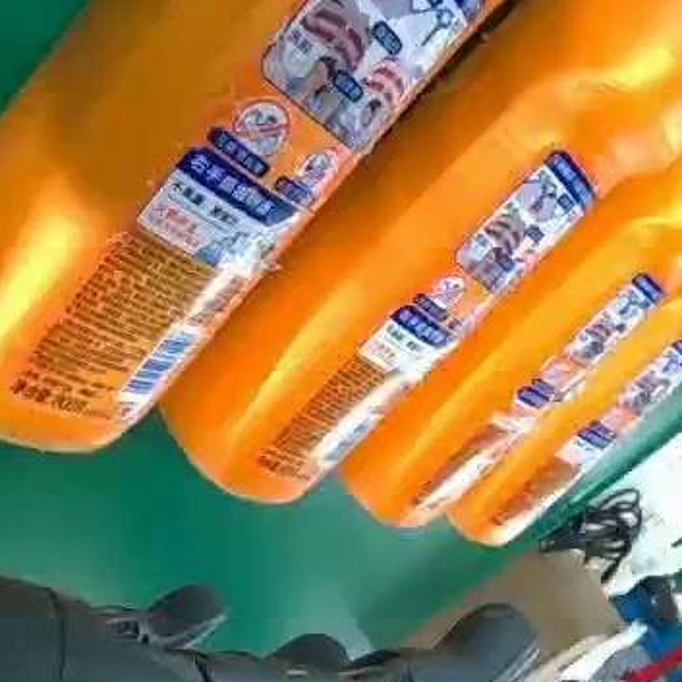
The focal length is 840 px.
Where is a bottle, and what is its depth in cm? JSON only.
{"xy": [194, 118], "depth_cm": 19.8}
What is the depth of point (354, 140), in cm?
22.1
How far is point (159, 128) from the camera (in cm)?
19.9
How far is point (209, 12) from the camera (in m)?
0.190
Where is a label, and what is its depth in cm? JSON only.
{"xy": [342, 70], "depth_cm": 20.4}
